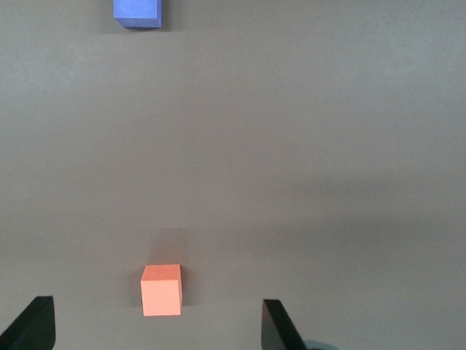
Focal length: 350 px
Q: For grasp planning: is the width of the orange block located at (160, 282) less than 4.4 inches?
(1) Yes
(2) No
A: 1
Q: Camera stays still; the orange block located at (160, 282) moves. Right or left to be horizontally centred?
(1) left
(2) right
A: 2
